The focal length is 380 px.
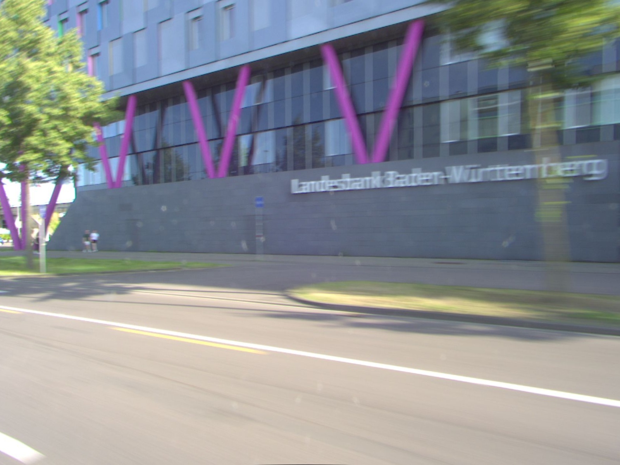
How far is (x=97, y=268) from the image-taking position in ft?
57.3

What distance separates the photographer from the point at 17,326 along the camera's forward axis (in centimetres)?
662

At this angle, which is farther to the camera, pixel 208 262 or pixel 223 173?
pixel 223 173

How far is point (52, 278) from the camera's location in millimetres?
14648

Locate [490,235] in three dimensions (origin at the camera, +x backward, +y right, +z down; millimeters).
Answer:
(-18113, 8484, 134)

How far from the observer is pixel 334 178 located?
21679 mm

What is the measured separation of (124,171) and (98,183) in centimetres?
702

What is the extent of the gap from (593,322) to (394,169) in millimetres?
14409

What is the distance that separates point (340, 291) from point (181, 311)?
3932 millimetres

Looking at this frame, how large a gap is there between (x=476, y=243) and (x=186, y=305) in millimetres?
14611

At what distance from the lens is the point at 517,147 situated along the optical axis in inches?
736

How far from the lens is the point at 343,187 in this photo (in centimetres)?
2143

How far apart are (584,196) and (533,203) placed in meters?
1.87

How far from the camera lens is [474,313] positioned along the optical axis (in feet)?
23.6

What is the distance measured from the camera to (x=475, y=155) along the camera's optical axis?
18366mm

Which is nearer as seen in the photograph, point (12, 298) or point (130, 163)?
point (12, 298)

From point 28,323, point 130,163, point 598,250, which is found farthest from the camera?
point 130,163

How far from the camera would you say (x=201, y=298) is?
31.8 ft

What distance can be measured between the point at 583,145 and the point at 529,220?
3620mm

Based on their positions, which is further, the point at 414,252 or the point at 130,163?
the point at 130,163

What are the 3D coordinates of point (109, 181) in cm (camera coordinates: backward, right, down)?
(-3087, -1640, -404)

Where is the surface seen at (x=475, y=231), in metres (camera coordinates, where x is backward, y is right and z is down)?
(-18.40, 7.92, -0.04)

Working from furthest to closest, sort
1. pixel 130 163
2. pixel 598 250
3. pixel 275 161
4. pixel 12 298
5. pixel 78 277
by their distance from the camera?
pixel 130 163 → pixel 275 161 → pixel 598 250 → pixel 78 277 → pixel 12 298
